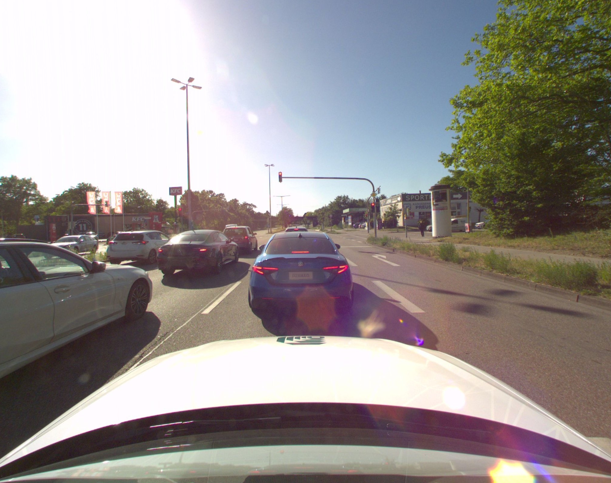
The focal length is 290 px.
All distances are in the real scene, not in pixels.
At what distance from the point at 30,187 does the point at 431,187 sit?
100 m

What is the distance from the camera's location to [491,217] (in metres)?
16.5

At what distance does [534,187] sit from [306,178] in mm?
15666

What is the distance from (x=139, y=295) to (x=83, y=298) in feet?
4.18

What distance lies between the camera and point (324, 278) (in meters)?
4.79

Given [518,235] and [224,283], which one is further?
[518,235]

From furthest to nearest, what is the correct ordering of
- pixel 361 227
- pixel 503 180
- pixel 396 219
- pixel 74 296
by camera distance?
pixel 361 227
pixel 396 219
pixel 503 180
pixel 74 296

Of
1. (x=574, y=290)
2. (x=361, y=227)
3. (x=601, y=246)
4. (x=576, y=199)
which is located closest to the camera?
(x=574, y=290)

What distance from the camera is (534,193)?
13.2 metres

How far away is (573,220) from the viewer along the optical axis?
1317cm

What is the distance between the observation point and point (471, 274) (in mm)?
9157

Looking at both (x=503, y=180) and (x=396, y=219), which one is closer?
(x=503, y=180)

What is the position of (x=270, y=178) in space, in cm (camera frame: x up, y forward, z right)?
(1322, 6091, -762)

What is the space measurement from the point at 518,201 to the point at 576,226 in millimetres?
2341

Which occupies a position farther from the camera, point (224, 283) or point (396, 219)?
point (396, 219)

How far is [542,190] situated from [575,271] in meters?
8.98

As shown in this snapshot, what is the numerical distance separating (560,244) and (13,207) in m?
104

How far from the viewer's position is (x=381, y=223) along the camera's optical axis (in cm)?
5583

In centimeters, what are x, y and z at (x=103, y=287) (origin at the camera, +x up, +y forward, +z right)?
(-62, 400, -280)

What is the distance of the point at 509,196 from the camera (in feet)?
48.5

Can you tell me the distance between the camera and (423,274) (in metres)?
9.19

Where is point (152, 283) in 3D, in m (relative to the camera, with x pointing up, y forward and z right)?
(-0.75, 5.32, -2.82)

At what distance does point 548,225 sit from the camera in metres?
14.4
